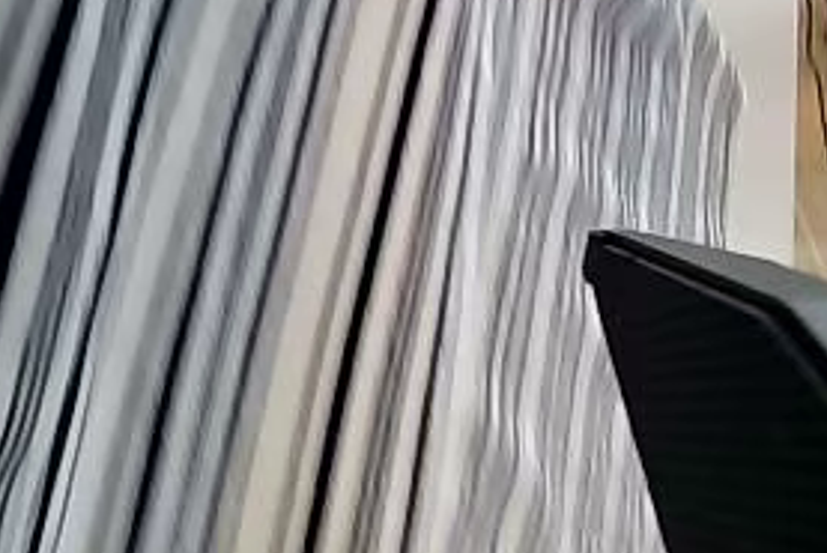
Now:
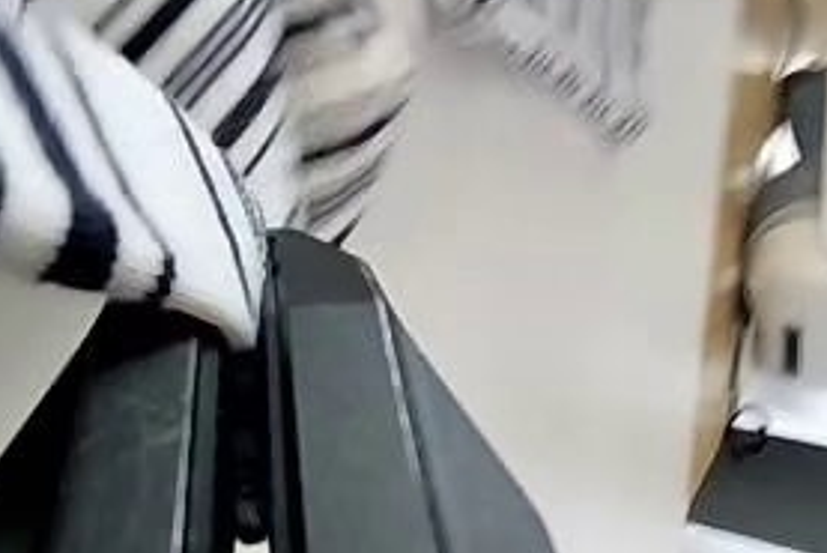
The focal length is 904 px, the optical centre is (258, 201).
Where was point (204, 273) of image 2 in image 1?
out of view
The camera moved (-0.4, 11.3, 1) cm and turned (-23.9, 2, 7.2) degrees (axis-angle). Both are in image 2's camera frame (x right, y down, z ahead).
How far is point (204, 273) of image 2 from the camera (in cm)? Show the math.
In image 1: out of view, so can't triangulate
Estimated depth ≈ 7.6 cm
